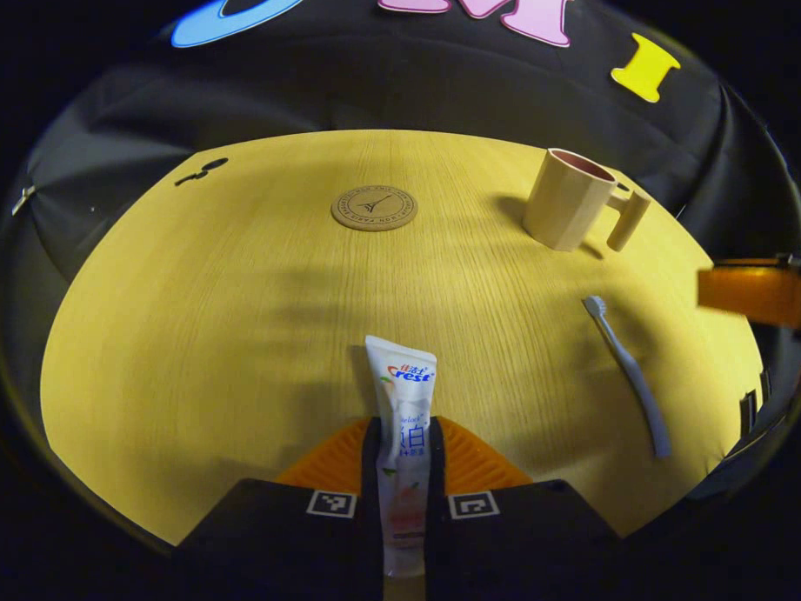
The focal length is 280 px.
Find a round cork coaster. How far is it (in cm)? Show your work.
Location: (374, 208)
Edges: (331, 208), (417, 208)
Size in pixels = 417 − 331 = 86 px
Actual size ≈ 9.1 cm
Distance = focal length × actual size ÷ size in pixels = 280 × 9.1 ÷ 86 = 29.6 cm
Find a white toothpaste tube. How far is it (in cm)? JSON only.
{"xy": [403, 390], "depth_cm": 13.7}
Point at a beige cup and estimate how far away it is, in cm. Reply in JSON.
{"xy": [569, 198], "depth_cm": 22.0}
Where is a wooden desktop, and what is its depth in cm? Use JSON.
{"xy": [216, 311], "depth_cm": 18.0}
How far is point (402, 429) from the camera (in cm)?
12.1
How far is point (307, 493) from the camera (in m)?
0.063
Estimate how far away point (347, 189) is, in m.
0.309
